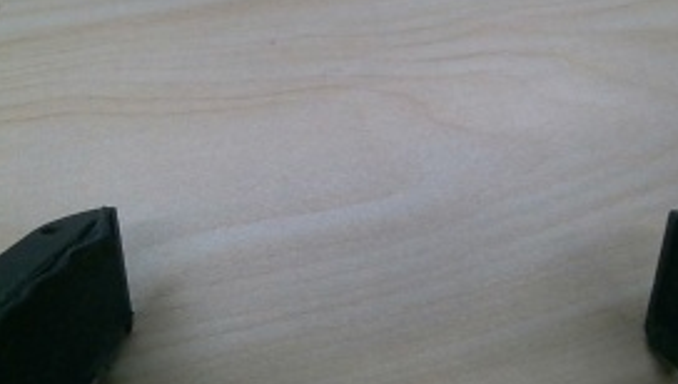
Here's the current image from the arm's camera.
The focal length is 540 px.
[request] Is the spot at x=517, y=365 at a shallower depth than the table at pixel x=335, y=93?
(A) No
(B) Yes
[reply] B
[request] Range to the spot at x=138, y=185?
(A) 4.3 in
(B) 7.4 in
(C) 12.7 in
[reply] A
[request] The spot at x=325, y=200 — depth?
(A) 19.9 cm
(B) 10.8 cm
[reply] B
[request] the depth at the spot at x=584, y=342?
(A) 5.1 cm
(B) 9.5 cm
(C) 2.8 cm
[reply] B
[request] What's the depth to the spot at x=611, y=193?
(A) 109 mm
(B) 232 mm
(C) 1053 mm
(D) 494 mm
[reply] A
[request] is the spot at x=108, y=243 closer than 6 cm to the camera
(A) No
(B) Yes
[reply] A
